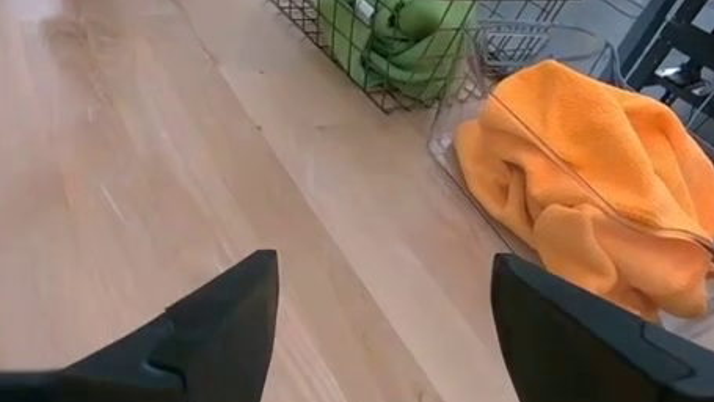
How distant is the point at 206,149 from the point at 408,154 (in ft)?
0.539

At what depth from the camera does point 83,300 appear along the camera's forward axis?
0.251 meters

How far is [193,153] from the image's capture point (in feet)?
1.148

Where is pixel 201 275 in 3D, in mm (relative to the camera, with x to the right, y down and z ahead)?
(-86, 41, 281)

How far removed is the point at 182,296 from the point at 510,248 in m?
0.230

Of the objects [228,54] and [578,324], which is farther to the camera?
[228,54]

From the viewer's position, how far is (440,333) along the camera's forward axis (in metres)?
0.301

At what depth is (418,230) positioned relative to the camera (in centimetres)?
36.0

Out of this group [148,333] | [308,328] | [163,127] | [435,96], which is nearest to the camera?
[148,333]

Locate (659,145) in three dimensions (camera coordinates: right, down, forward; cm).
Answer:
(21.0, -3.9, 35.6)

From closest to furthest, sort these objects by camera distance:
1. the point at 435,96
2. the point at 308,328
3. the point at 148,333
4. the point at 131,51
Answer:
the point at 148,333
the point at 308,328
the point at 131,51
the point at 435,96

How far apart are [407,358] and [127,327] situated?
14.6 centimetres

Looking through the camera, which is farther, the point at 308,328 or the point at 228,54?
the point at 228,54

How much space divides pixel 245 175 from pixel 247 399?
277mm

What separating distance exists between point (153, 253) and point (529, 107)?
0.273 m

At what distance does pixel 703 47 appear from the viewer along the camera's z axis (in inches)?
97.67

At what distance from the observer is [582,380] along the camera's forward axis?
0.075 m

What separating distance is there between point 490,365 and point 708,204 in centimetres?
20.6

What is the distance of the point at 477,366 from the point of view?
0.956ft

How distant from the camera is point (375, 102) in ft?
1.530

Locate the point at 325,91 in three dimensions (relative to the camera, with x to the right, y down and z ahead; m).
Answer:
(-0.028, -0.099, 0.457)

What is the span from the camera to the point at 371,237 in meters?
0.342

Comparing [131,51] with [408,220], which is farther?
[131,51]
